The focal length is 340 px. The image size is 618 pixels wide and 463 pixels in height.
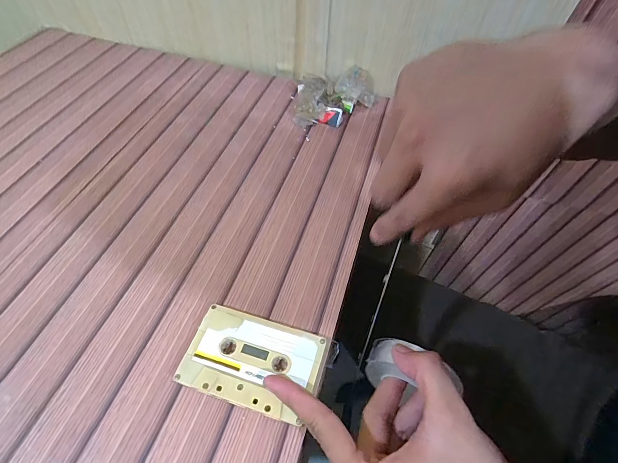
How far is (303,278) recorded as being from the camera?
0.307 meters

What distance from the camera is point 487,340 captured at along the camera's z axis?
1.413ft

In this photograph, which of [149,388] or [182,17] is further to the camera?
[182,17]

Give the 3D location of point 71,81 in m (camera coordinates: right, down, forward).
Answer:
(-0.339, -0.215, 0.481)

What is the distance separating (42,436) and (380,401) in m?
0.236

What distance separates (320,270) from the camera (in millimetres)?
312

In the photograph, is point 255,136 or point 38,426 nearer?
point 38,426

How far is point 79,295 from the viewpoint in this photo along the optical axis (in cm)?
29.4

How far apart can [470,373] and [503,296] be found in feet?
1.567

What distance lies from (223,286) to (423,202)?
0.625 ft

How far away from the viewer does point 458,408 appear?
198 millimetres

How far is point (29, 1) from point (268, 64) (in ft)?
1.319

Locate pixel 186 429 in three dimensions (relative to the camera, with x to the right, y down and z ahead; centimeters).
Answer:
(-8.6, 13.9, 23.7)

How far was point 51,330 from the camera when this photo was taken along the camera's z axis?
0.276 metres

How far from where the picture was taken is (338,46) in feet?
1.466

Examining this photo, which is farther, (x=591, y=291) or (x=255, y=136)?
(x=591, y=291)

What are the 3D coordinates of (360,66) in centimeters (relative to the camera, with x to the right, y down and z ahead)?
(7.1, -22.6, 46.3)

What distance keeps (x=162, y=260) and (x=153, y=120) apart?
0.215 meters

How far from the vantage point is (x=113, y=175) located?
0.378 meters

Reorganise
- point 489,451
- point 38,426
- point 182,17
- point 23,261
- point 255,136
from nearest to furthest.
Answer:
1. point 489,451
2. point 38,426
3. point 23,261
4. point 255,136
5. point 182,17

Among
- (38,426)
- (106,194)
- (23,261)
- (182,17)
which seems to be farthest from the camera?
(182,17)

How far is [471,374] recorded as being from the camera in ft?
1.320

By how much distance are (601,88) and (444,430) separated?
19.9 centimetres
